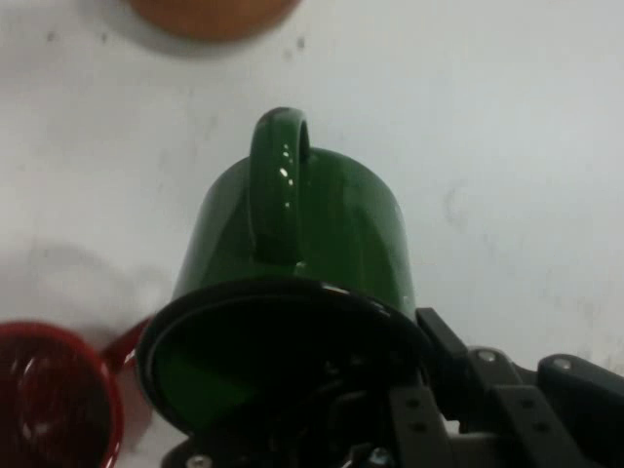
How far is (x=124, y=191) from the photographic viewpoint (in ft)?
1.252

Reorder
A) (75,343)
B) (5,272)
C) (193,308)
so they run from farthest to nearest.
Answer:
(5,272) > (75,343) > (193,308)

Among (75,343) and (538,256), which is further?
(538,256)

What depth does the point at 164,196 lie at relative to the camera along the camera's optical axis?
1.252 feet

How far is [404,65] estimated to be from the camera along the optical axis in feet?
1.308

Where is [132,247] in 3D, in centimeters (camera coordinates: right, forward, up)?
(-11.5, 37.6, -0.9)

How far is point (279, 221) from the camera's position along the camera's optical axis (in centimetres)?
12.8

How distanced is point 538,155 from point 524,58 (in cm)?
6.8

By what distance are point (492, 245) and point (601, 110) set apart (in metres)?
0.118

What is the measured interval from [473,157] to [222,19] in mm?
188

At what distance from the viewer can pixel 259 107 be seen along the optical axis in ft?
1.285

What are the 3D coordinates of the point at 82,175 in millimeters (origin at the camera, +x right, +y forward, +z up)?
(-148, 382, 38)

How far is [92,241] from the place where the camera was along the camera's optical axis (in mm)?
377

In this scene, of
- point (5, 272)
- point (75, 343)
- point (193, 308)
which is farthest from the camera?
point (5, 272)

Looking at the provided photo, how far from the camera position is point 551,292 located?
0.381 m

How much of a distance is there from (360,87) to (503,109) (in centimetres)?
9.7

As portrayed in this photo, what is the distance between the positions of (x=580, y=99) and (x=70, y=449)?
39.6 cm

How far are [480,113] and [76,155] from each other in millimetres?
266

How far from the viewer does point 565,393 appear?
0.134 meters

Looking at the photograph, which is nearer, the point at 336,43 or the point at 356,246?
the point at 356,246

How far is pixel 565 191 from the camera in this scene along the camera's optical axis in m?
0.390

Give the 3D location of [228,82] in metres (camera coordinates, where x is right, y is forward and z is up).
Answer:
(-0.056, 0.393, 0.101)

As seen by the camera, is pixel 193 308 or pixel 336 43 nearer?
pixel 193 308
